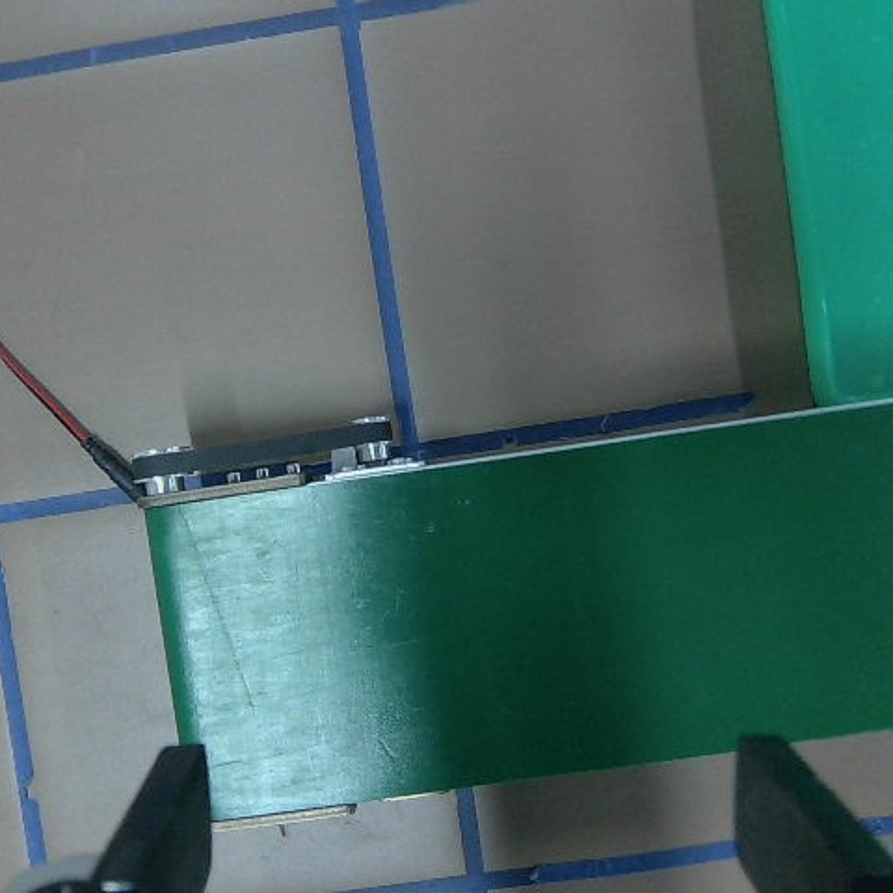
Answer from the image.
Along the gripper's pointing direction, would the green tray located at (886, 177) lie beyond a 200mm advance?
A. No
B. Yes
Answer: B
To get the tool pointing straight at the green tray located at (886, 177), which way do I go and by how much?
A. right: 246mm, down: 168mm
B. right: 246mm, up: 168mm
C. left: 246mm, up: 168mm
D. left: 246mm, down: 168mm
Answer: B
